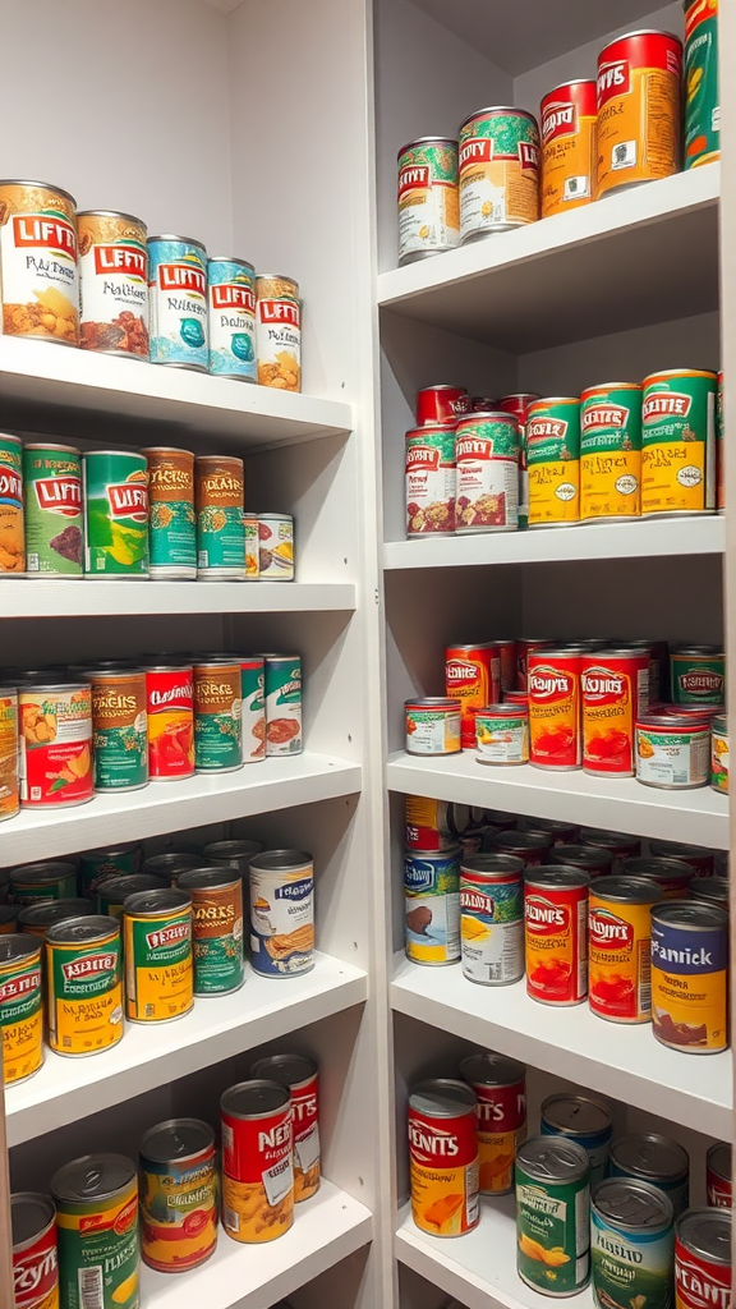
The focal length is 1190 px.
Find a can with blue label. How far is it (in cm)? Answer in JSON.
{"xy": [176, 302], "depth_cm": 92.9}
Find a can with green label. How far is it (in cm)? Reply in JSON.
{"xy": [53, 509], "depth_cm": 87.6}
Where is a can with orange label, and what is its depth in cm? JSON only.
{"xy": [639, 109], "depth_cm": 85.2}
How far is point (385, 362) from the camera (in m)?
1.040
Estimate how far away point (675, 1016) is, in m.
0.870
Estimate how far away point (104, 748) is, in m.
0.922
